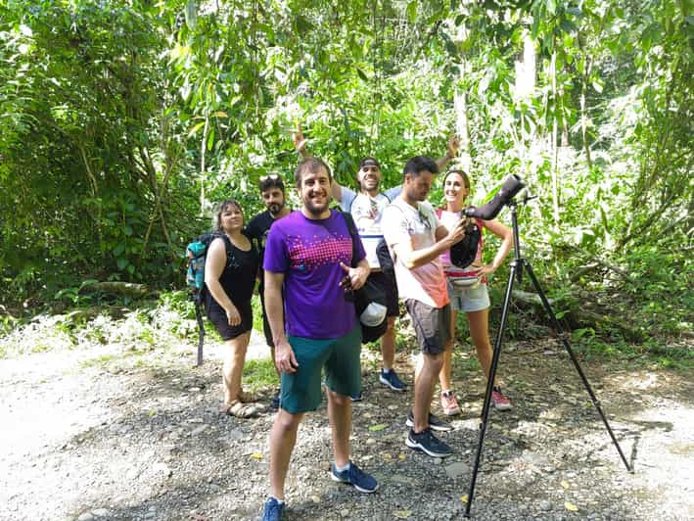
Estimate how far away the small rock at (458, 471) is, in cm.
310.2
